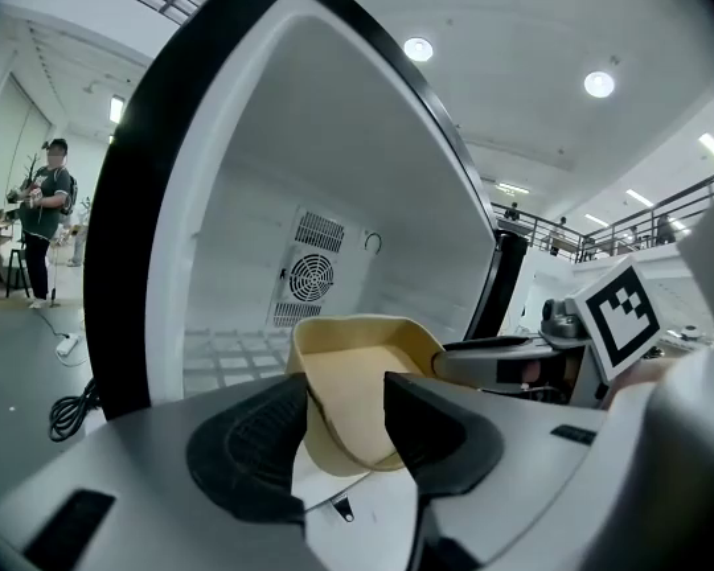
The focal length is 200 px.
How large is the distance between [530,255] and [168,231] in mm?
4828

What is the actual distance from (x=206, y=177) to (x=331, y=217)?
278 mm

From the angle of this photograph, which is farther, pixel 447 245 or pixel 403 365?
pixel 447 245

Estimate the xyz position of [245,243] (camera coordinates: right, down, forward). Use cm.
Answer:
(-14.9, -5.5, 23.9)

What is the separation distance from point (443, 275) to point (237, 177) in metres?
0.357

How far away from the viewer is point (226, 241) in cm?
22.1

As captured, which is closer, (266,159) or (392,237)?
(266,159)

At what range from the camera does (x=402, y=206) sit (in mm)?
268

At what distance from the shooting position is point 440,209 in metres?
0.233

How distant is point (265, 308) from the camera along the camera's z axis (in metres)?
0.289

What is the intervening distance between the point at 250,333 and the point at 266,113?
0.289m

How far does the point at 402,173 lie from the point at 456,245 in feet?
0.690

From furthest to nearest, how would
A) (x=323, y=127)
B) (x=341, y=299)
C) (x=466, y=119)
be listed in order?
(x=466, y=119)
(x=341, y=299)
(x=323, y=127)

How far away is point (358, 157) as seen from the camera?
16.4 cm

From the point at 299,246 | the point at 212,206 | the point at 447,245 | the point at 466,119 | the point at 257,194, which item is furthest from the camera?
the point at 466,119

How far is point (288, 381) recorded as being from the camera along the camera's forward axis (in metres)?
0.087

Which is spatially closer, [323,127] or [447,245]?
[323,127]

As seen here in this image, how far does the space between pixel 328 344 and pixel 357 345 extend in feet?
0.089

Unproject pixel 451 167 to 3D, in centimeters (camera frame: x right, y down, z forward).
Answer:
(7.7, -9.4, 13.7)

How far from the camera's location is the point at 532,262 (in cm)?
326.4

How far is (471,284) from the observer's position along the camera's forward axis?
31.5 cm

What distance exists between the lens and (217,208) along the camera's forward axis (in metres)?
0.200

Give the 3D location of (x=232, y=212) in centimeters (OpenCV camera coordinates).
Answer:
(-15.7, -9.2, 21.5)
